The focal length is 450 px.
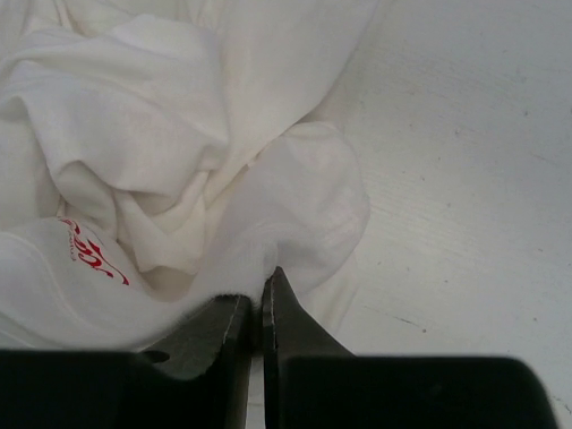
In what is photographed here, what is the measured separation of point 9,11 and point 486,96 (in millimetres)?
303

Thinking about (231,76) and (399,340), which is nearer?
(231,76)

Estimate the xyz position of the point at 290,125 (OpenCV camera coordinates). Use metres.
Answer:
(0.003, -0.052, 0.262)

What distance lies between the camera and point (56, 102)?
0.19 metres

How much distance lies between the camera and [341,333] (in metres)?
0.28

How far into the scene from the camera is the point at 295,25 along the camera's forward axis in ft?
0.90

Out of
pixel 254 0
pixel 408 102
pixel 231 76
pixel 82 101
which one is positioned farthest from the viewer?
pixel 408 102

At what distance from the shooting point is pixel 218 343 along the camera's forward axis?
8.2cm

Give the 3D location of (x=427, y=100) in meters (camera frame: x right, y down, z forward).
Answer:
(0.093, -0.075, 0.295)

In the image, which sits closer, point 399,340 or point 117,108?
point 117,108

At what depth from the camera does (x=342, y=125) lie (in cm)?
29.2

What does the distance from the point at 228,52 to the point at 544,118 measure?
0.688 ft

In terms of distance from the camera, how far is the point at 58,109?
0.19 meters

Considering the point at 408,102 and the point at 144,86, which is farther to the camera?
the point at 408,102

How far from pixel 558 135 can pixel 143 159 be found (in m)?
0.26

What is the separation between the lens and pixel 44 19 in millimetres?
275

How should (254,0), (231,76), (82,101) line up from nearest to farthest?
1. (82,101)
2. (231,76)
3. (254,0)

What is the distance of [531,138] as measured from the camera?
0.29 meters

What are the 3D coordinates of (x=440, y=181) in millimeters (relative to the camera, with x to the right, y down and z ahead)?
(101, -21, 292)

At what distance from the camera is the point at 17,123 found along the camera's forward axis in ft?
0.64

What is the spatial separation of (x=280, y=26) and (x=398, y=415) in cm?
27.4

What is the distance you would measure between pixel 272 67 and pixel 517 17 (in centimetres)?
17.2

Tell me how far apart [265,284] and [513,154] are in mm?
237
